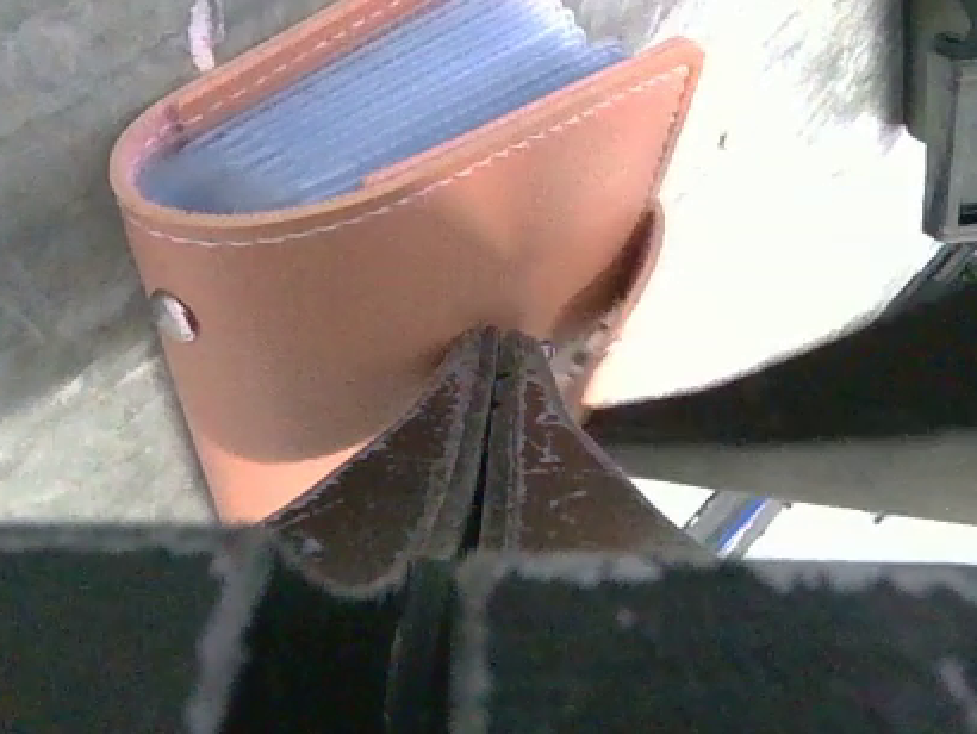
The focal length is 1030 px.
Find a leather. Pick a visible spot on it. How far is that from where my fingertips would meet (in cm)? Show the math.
Where the fingertips would meet: pixel (500, 351), depth: about 14.9 cm
Leather: pixel (499, 234), depth: about 13.4 cm
Forward = object depth - fingertip depth = 13.4 - 14.9 = -1.5 cm
Right of the fingertips: about 0.0 cm
Down from the fingertips: about -1.7 cm
Total distance = sqrt(forward^2 + right^2 + down^2) = sqrt((-1.5)^2 + 0.0^2 + (-1.7)^2) = 2.3 cm
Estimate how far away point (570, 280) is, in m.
0.154
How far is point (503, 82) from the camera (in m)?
0.133
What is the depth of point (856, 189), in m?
0.347
